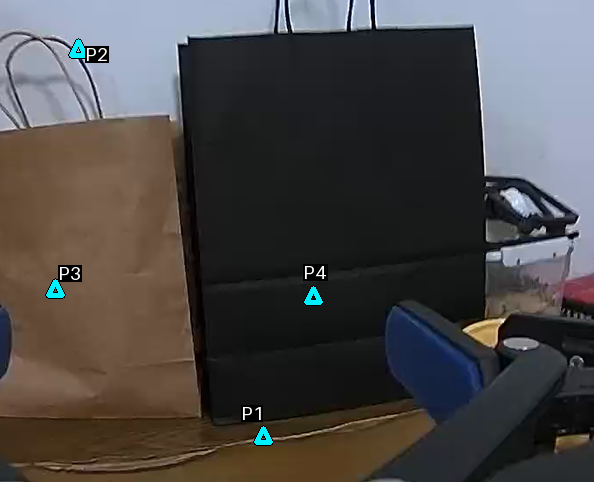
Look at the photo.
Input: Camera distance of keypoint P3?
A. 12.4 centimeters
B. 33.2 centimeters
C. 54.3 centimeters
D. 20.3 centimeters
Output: C
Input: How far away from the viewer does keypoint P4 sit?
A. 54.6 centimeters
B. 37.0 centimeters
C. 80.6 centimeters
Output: A
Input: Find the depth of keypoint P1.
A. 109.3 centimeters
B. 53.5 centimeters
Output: B
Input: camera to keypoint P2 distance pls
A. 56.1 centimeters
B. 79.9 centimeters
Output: A
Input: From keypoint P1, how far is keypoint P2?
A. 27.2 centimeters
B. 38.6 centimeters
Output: B
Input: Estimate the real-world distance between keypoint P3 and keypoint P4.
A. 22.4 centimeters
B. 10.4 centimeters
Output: A
